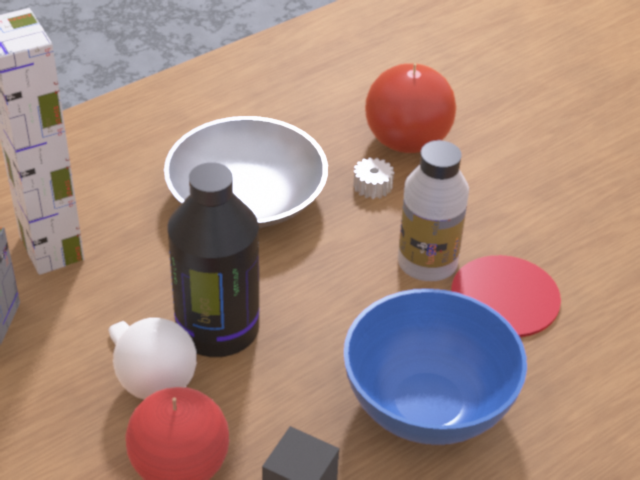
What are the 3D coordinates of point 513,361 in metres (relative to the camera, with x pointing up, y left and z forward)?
(-0.086, -0.136, 0.853)

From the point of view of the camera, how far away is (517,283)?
3.140ft

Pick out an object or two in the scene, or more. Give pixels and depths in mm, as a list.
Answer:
- coaster (512, 291): 951 mm
- box (36, 144): 870 mm

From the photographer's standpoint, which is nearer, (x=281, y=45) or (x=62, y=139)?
(x=62, y=139)

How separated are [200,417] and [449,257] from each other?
264 mm

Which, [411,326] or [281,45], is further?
[281,45]

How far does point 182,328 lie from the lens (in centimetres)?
85.7

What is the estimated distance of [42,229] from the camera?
0.925 metres

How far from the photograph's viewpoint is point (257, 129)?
105.6 cm

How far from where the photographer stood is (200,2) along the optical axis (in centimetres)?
242.2

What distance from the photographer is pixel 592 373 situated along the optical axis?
35.35 inches

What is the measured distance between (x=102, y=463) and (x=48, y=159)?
22.5cm

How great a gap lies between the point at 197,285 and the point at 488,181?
32.0 cm

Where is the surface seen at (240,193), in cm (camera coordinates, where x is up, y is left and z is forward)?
(3.9, 6.7, 102.4)

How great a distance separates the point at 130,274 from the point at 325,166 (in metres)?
0.186

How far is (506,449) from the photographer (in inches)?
33.29

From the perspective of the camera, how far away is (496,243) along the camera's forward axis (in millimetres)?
995

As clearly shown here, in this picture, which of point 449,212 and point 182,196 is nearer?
point 449,212
